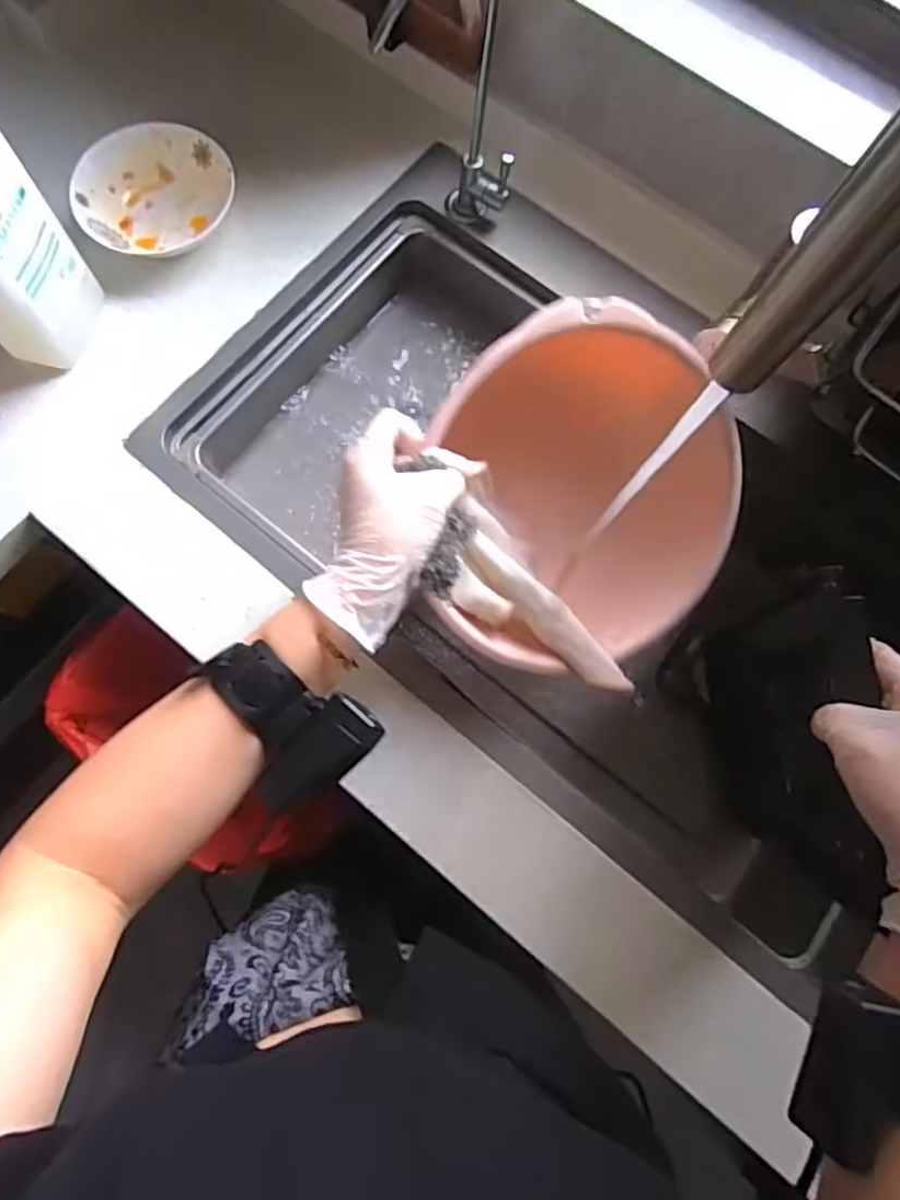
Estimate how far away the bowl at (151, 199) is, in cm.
65.0
